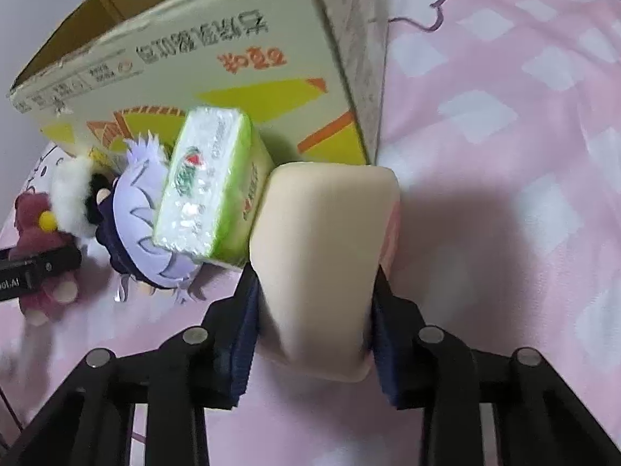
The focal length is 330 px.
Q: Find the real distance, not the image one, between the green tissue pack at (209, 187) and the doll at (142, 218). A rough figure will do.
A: 0.05 meters
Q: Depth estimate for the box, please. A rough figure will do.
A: 0.11 meters
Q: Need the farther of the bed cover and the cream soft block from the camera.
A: The bed cover
